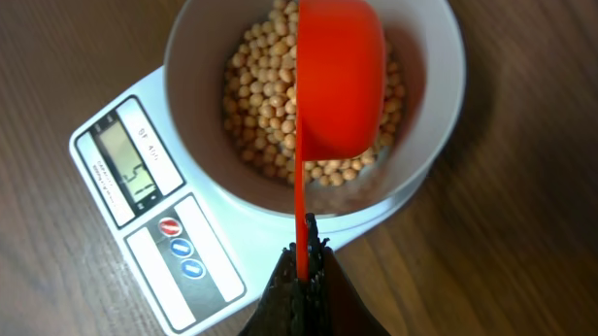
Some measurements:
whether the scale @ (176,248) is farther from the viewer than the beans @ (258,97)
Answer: yes
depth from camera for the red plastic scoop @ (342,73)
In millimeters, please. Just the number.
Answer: 97
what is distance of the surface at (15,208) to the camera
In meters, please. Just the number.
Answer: 0.220
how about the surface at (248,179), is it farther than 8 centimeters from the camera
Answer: yes
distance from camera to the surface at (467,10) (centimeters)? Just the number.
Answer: 20.5
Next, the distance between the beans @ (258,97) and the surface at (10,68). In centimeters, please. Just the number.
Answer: 20.9
